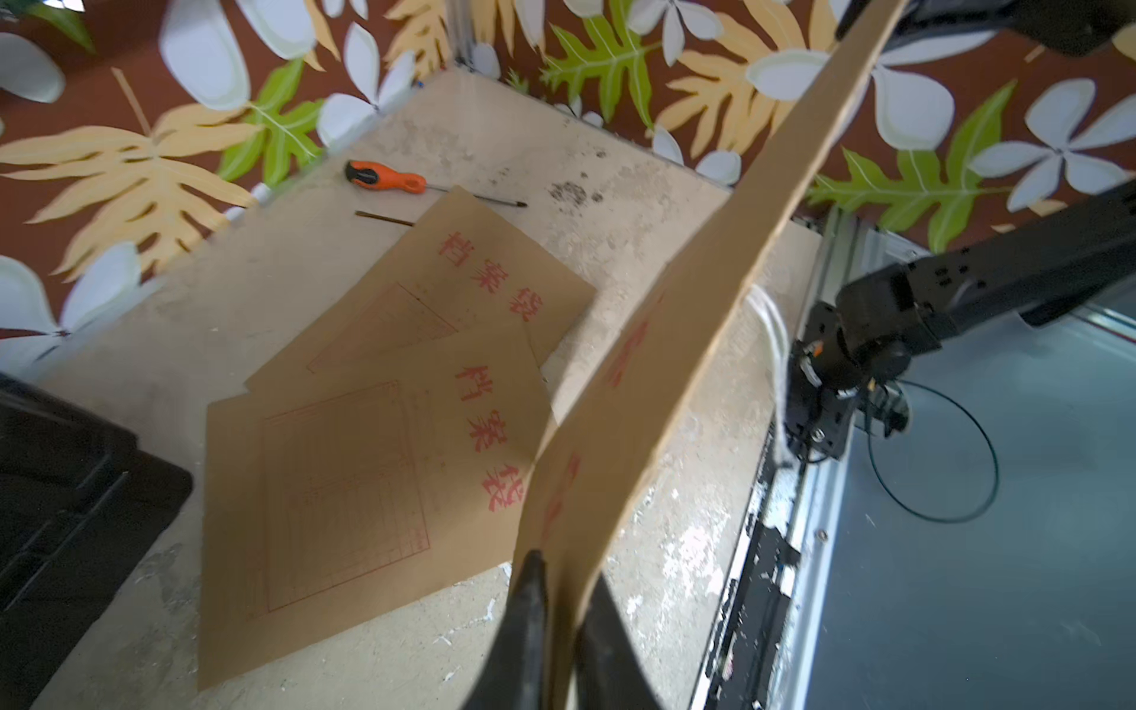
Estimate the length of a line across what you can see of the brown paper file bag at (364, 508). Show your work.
True span ≈ 23.7 cm
Edge pixels: (324, 372), (393, 608)
Span in pixels = √((393 − 324)² + (608 − 372)²) = 246 px
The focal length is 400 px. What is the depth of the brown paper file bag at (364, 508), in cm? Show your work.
Distance = focal length × true span / span in pixels = 400 × 23.7 / 246 = 38.5 cm
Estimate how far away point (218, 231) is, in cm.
54.3
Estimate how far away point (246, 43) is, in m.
0.482
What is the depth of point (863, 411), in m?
0.479
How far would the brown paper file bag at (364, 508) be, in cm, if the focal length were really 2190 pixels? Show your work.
Distance = focal length × true span / span in pixels = 2190 × 23.7 / 246 = 211.0 cm
